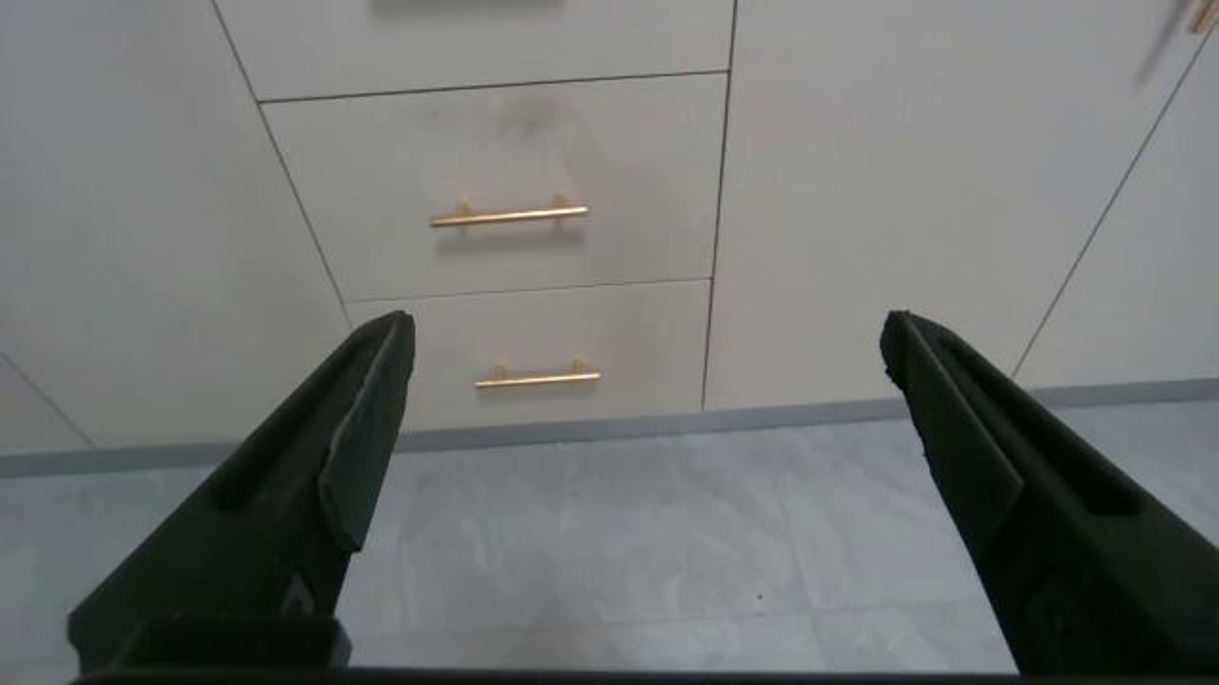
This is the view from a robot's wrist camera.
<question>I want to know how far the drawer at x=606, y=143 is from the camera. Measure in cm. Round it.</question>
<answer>57</answer>
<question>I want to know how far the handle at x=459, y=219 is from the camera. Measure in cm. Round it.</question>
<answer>60</answer>
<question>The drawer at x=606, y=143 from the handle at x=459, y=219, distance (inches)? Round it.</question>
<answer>6</answer>
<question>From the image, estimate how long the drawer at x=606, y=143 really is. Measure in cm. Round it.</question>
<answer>39</answer>
